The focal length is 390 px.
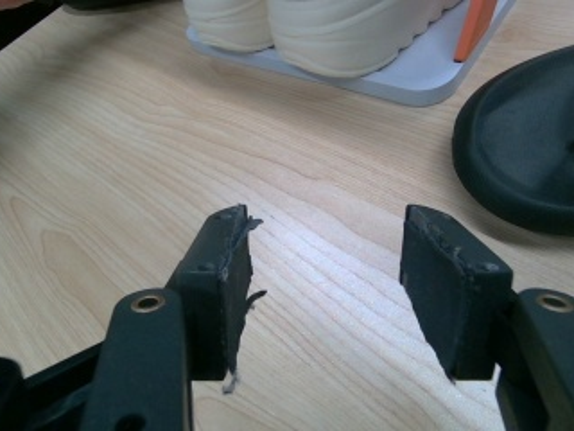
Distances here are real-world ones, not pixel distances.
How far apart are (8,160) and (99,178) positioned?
11.5 cm

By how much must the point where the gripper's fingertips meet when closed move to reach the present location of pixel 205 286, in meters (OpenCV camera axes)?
(-0.026, 0.005, -0.039)

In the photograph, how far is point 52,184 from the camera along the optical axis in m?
0.299

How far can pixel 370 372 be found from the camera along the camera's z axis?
164 millimetres

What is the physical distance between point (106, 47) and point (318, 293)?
0.357 metres

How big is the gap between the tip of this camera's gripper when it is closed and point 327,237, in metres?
0.094

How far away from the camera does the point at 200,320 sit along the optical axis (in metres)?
0.075

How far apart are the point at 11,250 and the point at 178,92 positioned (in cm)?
16.7

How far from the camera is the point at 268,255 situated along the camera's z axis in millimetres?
210

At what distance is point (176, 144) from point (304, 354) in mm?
178

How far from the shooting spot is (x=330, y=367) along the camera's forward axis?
17.0cm

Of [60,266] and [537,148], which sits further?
[60,266]

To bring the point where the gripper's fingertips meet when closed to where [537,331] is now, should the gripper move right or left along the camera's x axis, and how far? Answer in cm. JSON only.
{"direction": "right", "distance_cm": 2.9}

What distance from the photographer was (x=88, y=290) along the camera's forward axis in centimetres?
23.2

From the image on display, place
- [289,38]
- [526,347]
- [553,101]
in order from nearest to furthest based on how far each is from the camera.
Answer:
[526,347]
[553,101]
[289,38]

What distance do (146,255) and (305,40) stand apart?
16.0 centimetres

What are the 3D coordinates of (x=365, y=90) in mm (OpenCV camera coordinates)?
(51, -81, 253)

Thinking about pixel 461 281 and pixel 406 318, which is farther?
pixel 406 318

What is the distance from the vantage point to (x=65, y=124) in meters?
0.340

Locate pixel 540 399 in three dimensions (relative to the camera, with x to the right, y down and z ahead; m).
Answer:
(0.042, 0.030, 0.062)

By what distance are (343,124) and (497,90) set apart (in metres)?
0.088

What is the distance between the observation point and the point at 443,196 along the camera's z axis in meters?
0.199

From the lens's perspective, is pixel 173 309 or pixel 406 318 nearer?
pixel 173 309

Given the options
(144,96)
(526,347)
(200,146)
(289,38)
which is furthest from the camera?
(144,96)

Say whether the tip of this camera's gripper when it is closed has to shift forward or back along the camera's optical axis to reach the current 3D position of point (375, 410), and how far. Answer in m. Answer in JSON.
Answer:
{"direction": "forward", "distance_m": 0.044}

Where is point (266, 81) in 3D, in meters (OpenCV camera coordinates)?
(-0.015, -0.100, 0.293)

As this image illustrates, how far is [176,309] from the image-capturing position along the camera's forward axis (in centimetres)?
6.9
